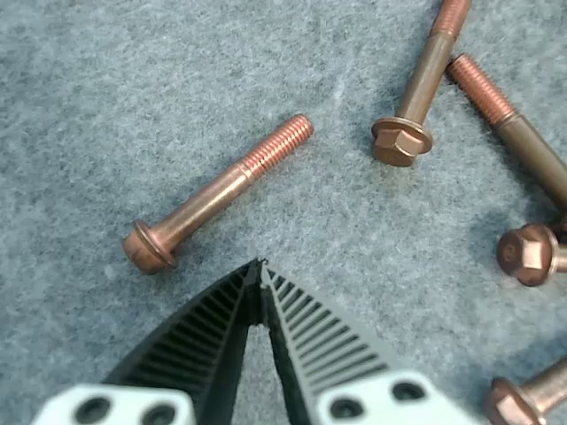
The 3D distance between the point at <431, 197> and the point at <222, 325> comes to 84 millimeters.
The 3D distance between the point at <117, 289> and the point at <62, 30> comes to 99 millimeters.
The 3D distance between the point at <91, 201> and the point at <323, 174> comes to 83 millimeters.
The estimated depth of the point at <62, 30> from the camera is 150 millimeters.
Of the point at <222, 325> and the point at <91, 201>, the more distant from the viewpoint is the point at <91, 201>.
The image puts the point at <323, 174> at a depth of 140 millimeters.
